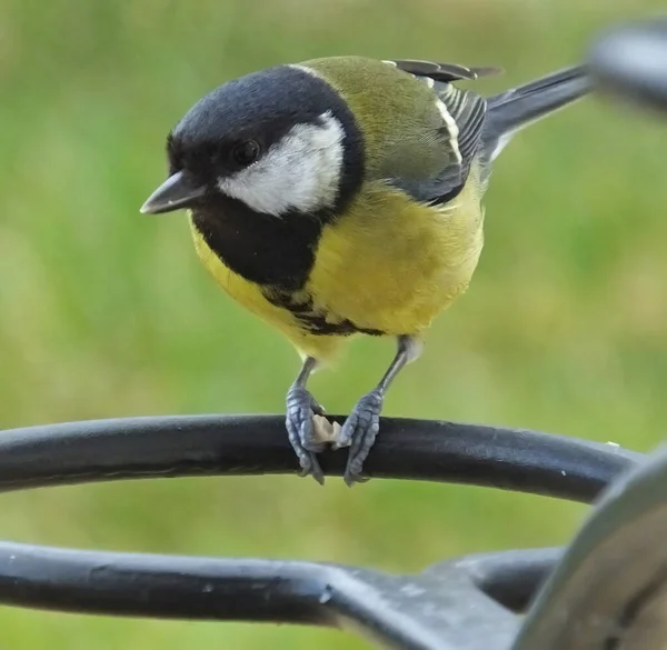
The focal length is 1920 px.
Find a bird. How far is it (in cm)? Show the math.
Location: (347, 206)
Endpoints: (287, 432), (430, 62)
Span in the image = sqrt((430 - 287)^2 + (432 - 62)^2) = 397 px
Actual span ≈ 6.2 cm
Depth = focal length * actual span / span in the image = 1920 * 6.2 / 397 = 30.0 cm
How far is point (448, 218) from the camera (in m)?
0.317
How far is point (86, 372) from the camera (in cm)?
43.7
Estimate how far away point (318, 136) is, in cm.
29.5
